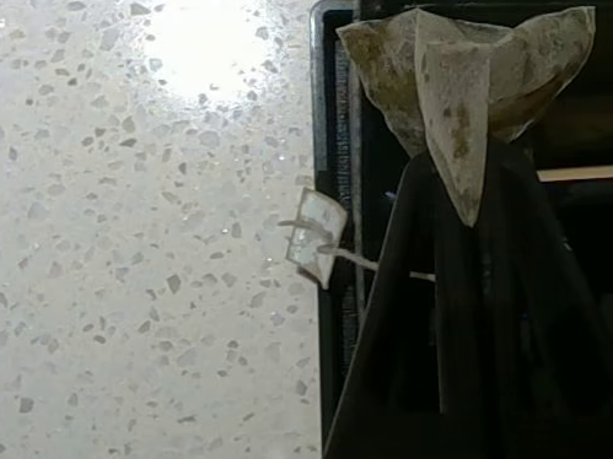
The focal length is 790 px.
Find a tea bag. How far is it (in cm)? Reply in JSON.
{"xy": [468, 80], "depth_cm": 11.7}
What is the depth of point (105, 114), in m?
0.217
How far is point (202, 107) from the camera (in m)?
0.219
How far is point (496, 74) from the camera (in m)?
0.120
